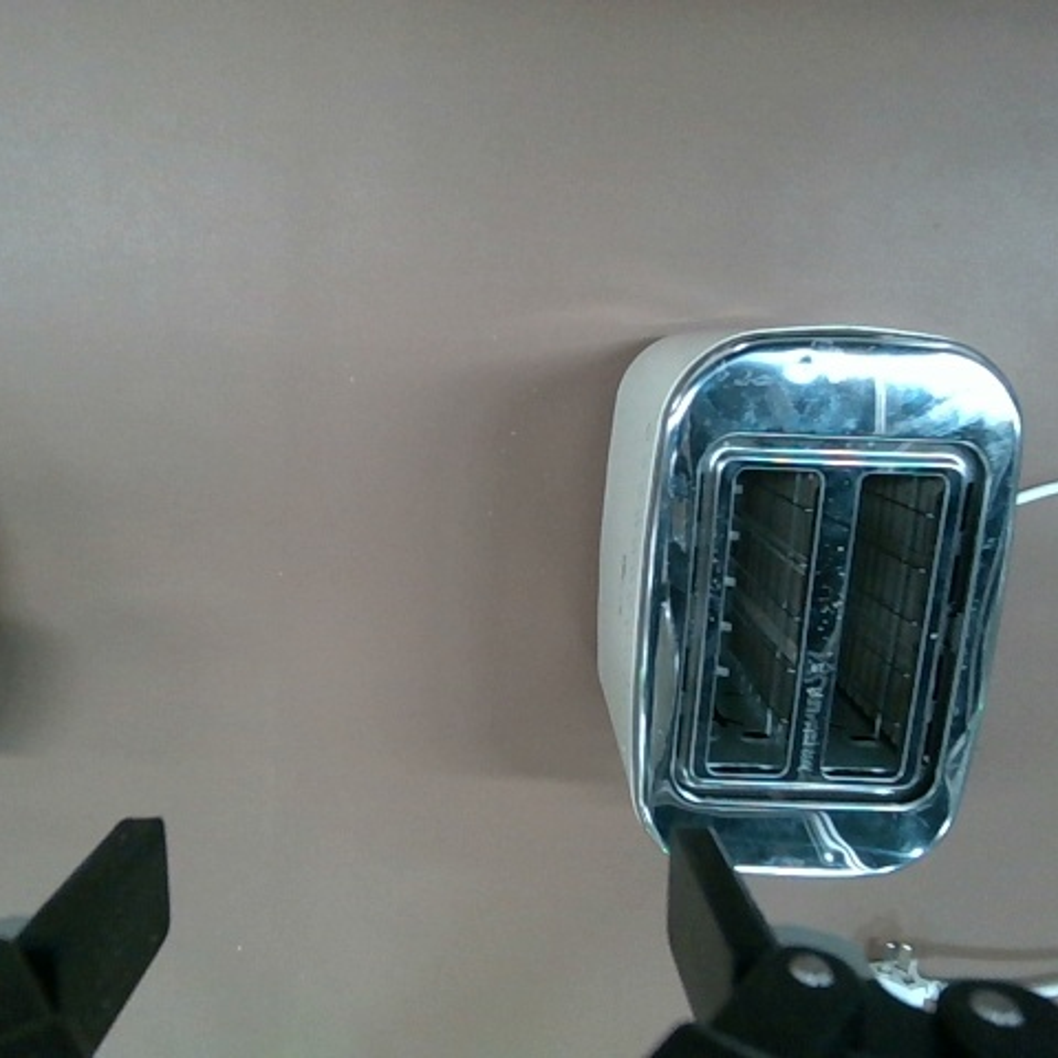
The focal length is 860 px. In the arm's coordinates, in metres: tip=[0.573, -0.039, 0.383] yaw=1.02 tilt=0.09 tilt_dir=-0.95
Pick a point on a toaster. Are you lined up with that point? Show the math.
Toaster: pixel (829, 598)
Where the gripper would land: (480, 505)
Offset right in the image ~ 0.154 m
Offset up in the image ~ -0.011 m
Image right, in the arm's axes = (cos(yaw), sin(yaw)) = (cos(1.02), sin(1.02)) = (0.523, 0.852)
Image up, in the arm's axes = (-sin(yaw), cos(yaw)) = (-0.852, 0.523)
Move = offset right * image right + offset up * image up = 0.154 * (0.523, 0.852) + (-0.011) * (-0.852, 0.523) = (0.090, 0.125) m
Target = tip + move = (0.573, -0.039) + (0.090, 0.125) = (0.663, 0.086) m
Length of the move = sqrt(0.090**2 + 0.125**2) = 0.154 m
Lined up (within 0.02 m)? 0.154 >= 0.02, so no
